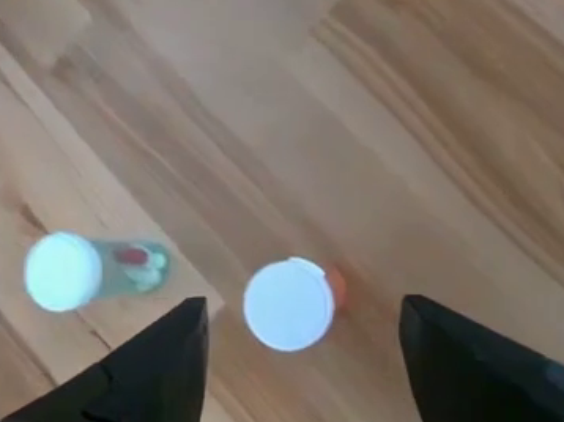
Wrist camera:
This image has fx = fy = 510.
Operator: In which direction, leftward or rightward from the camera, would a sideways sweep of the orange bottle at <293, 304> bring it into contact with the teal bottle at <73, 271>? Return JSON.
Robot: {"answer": "leftward"}
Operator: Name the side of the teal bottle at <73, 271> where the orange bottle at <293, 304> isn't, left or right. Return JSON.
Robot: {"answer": "left"}
